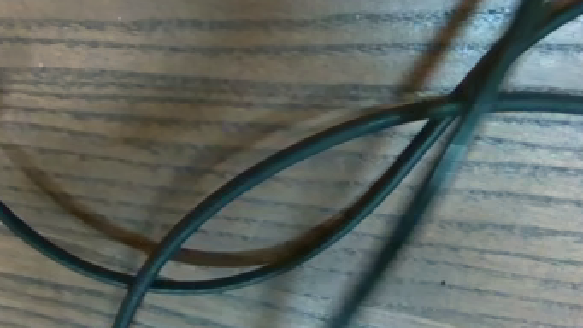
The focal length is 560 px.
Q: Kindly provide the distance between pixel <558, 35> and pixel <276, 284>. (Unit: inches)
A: 3 in.
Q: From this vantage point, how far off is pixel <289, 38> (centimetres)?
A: 13 cm.
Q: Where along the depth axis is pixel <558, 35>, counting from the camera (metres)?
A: 0.12 m.
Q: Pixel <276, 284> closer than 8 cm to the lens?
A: No.
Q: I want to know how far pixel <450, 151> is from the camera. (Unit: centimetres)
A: 13 cm.
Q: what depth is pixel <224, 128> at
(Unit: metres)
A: 0.13 m.
